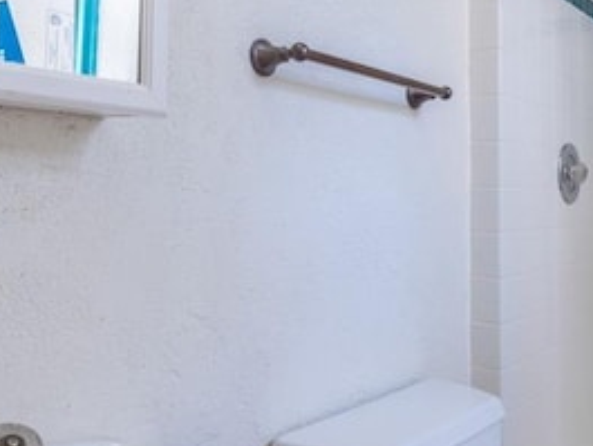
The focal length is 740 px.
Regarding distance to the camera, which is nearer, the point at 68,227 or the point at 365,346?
the point at 68,227

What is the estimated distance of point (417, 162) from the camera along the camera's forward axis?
1533mm

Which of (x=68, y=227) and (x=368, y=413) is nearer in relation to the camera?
(x=68, y=227)

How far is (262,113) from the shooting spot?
121cm

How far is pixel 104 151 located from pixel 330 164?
0.45m

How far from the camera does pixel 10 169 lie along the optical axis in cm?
91

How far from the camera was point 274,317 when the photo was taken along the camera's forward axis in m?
1.20

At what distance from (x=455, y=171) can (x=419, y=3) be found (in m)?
0.36

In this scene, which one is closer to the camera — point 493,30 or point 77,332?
point 77,332

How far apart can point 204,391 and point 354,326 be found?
360 millimetres

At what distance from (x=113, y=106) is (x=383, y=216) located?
2.15ft

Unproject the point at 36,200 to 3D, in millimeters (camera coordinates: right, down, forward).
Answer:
(-300, -22, 928)

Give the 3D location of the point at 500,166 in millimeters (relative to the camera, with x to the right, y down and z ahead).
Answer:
(462, -126, 1648)

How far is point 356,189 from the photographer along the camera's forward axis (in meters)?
1.38

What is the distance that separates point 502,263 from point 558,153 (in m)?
0.44

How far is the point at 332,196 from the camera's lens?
1326 mm

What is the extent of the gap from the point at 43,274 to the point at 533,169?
1.24m

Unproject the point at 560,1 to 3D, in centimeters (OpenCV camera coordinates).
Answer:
(71, -59, 197)

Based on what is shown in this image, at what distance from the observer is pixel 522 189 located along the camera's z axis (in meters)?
1.73

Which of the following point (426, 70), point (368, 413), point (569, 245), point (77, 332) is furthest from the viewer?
point (569, 245)

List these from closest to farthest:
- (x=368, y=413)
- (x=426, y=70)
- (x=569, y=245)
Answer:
(x=368, y=413)
(x=426, y=70)
(x=569, y=245)

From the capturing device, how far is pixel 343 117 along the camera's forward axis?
1.36 m

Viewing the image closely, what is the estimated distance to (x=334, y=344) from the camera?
1.31 meters
